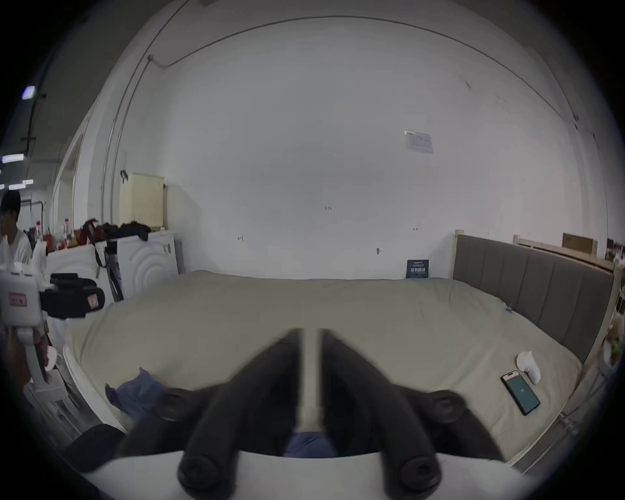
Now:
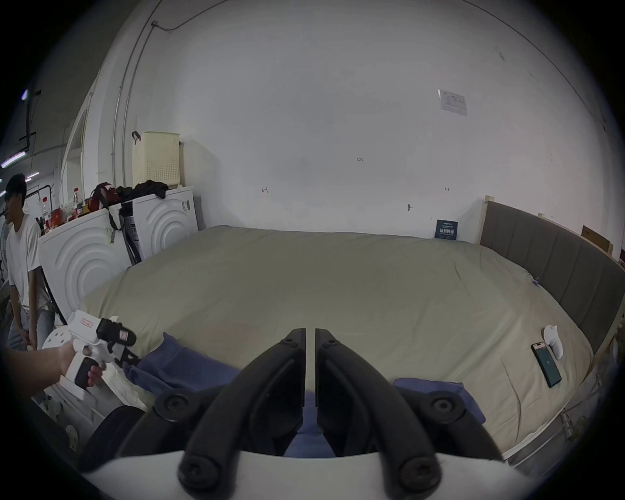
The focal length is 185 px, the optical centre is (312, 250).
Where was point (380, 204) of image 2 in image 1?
[349, 250]
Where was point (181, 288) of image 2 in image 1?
[158, 330]
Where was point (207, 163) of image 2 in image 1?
[188, 208]
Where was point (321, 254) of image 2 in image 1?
[288, 303]
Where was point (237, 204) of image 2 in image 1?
[215, 250]
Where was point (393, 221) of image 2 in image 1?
[363, 265]
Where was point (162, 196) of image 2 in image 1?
[145, 238]
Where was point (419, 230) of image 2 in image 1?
[389, 272]
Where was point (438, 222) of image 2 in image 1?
[409, 262]
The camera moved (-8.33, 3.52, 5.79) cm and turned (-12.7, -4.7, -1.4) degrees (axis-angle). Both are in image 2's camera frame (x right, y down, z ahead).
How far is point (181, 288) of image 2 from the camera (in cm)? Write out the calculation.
Match in image 1: (158, 330)
Lens distortion: too large to triangulate
Estimated depth ≈ 53.9 cm
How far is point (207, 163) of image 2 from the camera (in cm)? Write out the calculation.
Match in image 1: (188, 208)
Lens distortion: too large to triangulate
Estimated depth ≈ 123.1 cm
